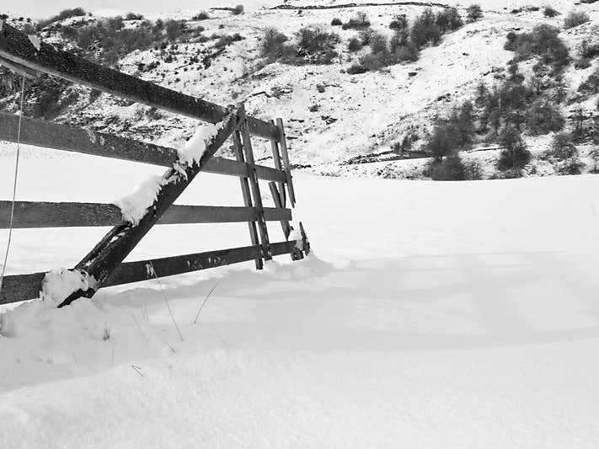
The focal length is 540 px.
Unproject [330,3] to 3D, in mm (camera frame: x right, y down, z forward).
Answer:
(2389, -16997, 42030)

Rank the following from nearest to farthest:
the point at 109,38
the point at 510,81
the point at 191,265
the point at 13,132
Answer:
the point at 13,132 → the point at 191,265 → the point at 510,81 → the point at 109,38

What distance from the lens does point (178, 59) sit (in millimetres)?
27131

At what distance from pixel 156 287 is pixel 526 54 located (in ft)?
75.0

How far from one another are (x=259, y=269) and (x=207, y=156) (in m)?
1.11

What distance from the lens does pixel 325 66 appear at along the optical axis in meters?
26.1

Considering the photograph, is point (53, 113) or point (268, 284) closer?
point (268, 284)

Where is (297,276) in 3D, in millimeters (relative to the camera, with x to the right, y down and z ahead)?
(-13, 393, 4060)

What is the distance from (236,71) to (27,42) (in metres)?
24.4

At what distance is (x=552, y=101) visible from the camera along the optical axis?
746 inches

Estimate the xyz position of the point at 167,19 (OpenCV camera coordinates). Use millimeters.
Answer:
(-7926, -12251, 32461)

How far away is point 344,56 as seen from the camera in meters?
27.0

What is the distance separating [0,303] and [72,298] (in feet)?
1.27

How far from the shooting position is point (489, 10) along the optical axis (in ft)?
111

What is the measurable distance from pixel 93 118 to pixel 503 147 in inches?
634

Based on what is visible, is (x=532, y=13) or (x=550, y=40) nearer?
(x=550, y=40)

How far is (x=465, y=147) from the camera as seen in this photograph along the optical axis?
57.7 ft

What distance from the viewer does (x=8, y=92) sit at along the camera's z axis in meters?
23.5

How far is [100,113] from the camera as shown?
75.2 ft

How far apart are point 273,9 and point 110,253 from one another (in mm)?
37448

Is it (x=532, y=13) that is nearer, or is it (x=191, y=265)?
(x=191, y=265)

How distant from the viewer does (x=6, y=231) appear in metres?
5.23

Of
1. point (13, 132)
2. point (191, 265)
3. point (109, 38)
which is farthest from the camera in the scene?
point (109, 38)
